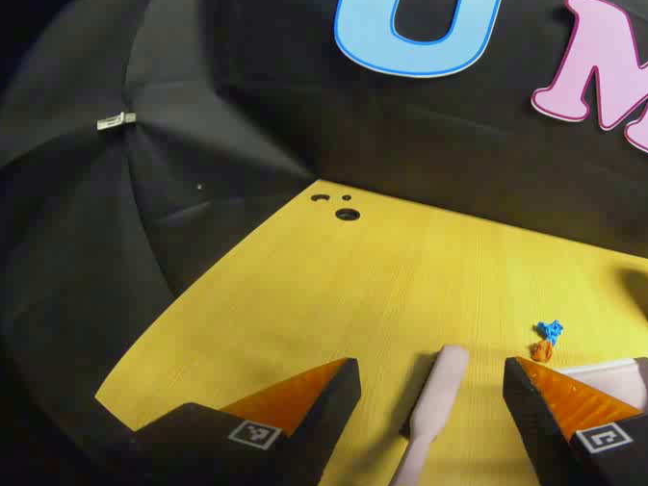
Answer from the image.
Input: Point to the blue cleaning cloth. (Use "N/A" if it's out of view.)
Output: N/A
